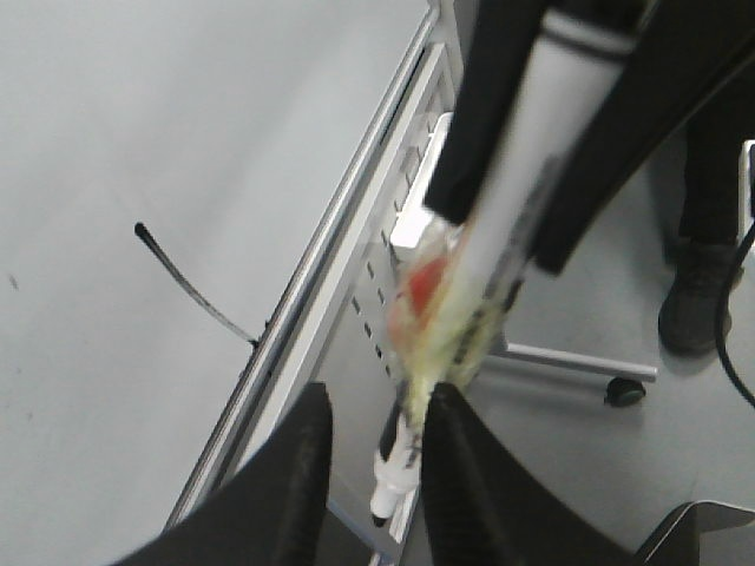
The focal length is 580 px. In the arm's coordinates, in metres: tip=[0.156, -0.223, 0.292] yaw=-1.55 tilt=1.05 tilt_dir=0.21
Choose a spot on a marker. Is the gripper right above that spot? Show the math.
Marker: at (525, 176)
Spot straight below the gripper: (411, 475)
Gap right in the picture ~ 0.036 m
Gap up in the picture ~ 0.028 m
Picture right, in the arm's axes = (cos(yaw), sin(yaw)) = (cos(-1.55), sin(-1.55)) = (0.021, -1.000)
Picture up, in the arm's axes = (-sin(yaw), cos(yaw)) = (1.000, 0.021)
Move = gap right * picture right + gap up * picture up = 0.036 * (0.021, -1.000) + 0.028 * (1.000, 0.021) = (0.029, -0.035) m
Goal = tip + move = (0.156, -0.223) + (0.029, -0.035) = (0.185, -0.258) m
Length of the move = sqrt(0.029**2 + (-0.035)**2) = 0.045 m
Lined up (within 0.02 m)? 0.045 >= 0.02, so no
